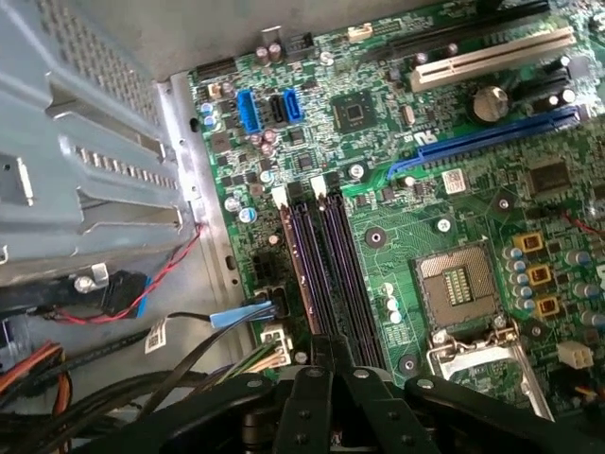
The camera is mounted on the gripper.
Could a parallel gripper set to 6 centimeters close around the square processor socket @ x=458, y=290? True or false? true
